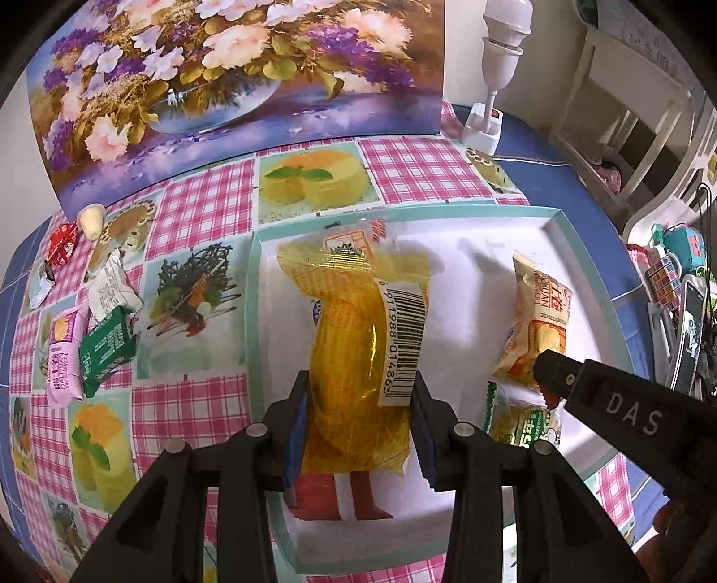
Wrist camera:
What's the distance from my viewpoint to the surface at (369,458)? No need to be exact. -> Its depth is about 98 millimeters.
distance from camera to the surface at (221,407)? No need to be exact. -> Looks like 165 millimeters.
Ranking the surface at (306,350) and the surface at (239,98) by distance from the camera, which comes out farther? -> I think the surface at (239,98).
